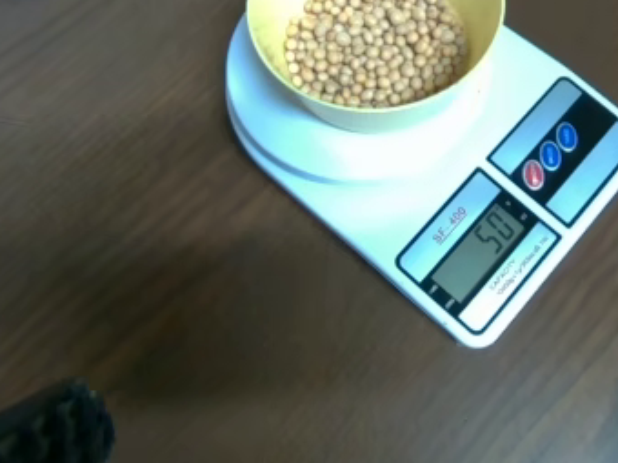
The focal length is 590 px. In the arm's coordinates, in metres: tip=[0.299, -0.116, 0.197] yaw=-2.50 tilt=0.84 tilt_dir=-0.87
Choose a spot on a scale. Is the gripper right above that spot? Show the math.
Scale: pixel (426, 200)
Going straight down, the gripper lands at: (408, 438)
Gap right in the image ≈ 0.010 m
Gap up in the image ≈ 0.112 m
Image right, in the arm's axes = (cos(yaw), sin(yaw)) = (cos(-2.50), sin(-2.50)) = (-0.801, -0.598)
Image up, in the arm's axes = (-sin(yaw), cos(yaw)) = (0.598, -0.801)
Move = gap right × image right + gap up × image up = 0.010 × (-0.801, -0.598) + 0.112 × (0.598, -0.801) = (0.059, -0.096) m
Target = tip + move = (0.299, -0.116) + (0.059, -0.096) = (0.358, -0.212) m
Length of the move = √(0.059² + (-0.096)²) = 0.113 m
Lined up (within 0.02 m)? 0.113 ≥ 0.02, so no
